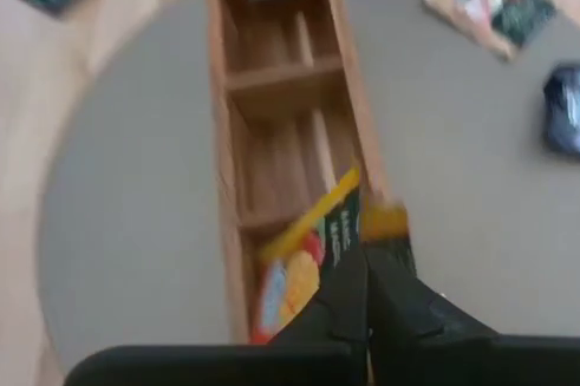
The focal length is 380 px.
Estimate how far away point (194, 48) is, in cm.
27.2
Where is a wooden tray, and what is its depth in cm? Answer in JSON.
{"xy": [295, 133], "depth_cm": 23.3}
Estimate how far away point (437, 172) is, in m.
0.229
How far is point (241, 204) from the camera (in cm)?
18.5
